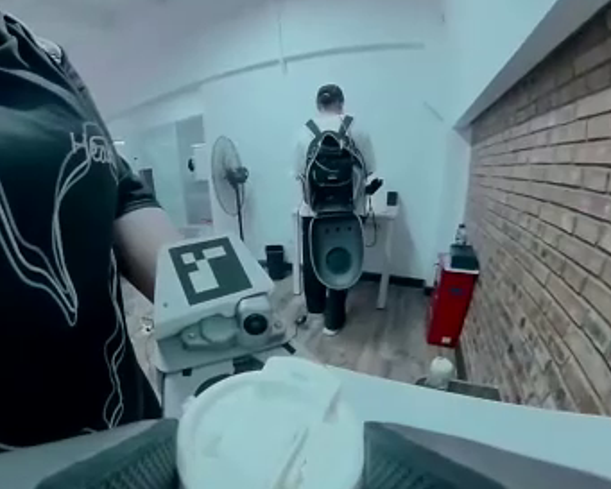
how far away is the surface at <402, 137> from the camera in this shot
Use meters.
2.128 meters
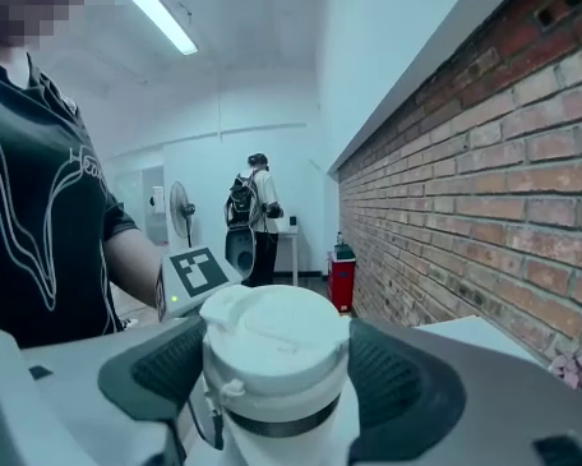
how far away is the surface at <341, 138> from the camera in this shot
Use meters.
1.331 meters
